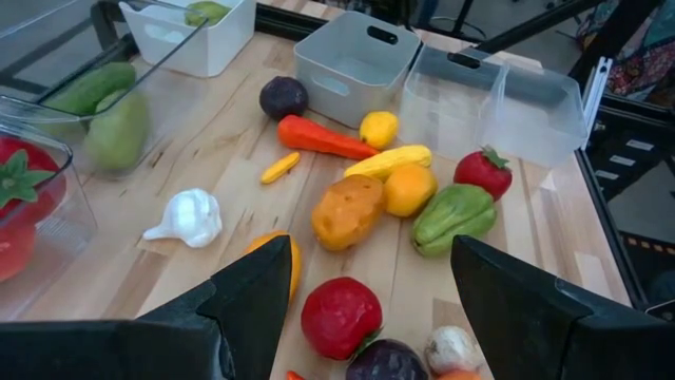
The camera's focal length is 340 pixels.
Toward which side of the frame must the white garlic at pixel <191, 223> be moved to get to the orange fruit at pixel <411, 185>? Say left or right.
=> Right.
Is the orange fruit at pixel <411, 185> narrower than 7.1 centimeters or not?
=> Yep.
